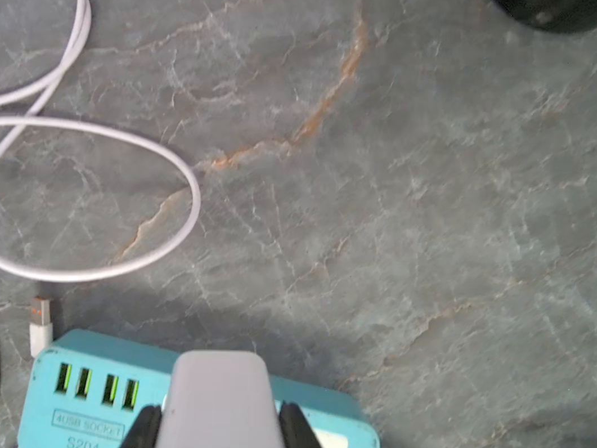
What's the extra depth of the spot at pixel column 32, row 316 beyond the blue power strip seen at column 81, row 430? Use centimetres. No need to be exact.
~2cm
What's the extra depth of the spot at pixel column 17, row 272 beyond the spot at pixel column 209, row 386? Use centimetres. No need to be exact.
~8cm
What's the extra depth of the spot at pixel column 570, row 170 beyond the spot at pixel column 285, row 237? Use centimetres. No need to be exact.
~3cm
